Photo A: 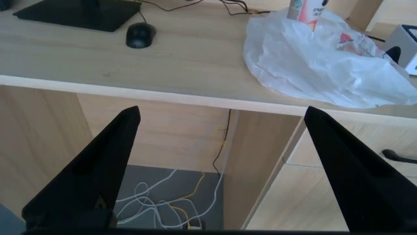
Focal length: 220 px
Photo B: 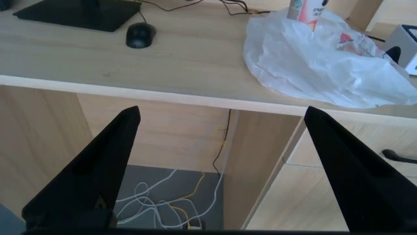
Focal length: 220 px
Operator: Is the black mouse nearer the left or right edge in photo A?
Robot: Left.
